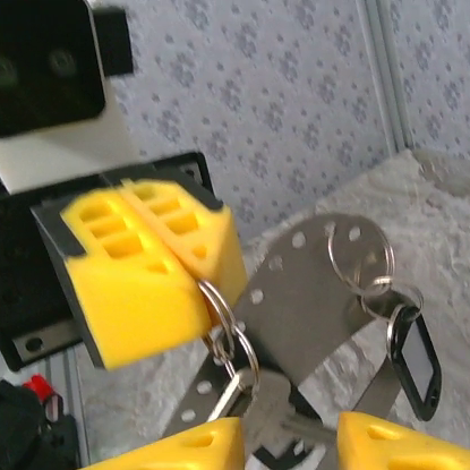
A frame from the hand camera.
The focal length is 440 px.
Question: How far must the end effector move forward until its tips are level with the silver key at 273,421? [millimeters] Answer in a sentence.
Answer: Measured along the approach axis, the fingertips are short of the silver key at 273,421 by 21 millimeters.

